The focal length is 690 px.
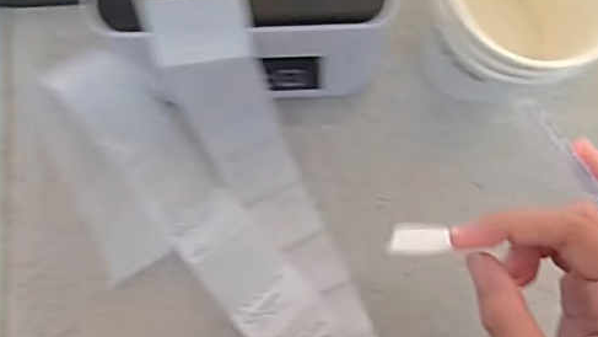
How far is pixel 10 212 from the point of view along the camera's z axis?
41.3cm

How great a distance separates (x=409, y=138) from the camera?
1.389 feet

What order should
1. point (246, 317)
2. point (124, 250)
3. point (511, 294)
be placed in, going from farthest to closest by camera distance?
1. point (124, 250)
2. point (246, 317)
3. point (511, 294)

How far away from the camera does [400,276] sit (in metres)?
0.41

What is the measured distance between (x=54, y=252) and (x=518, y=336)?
274 mm

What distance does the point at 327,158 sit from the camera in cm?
40.9

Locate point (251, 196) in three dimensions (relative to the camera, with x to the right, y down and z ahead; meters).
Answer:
(-0.027, 0.016, 0.401)

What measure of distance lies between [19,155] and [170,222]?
101 millimetres

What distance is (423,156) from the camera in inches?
16.63

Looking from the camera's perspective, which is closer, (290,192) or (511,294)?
(511,294)

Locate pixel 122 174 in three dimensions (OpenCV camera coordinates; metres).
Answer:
(-0.099, 0.003, 0.399)

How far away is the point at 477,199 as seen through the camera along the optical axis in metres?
0.41

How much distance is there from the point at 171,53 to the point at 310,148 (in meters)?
0.13

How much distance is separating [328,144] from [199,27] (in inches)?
5.41

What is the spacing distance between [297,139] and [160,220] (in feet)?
0.30

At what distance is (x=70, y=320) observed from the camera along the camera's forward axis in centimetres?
40.9

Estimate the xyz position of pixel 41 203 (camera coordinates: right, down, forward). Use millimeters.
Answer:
(-149, 20, 414)

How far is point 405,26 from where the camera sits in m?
0.42

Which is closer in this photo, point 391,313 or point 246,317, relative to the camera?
point 246,317

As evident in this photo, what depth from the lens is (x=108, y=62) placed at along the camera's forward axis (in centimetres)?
37.7

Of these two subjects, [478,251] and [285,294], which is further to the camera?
[285,294]

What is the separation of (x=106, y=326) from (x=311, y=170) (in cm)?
14.7

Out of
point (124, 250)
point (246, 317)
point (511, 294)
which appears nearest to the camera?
point (511, 294)
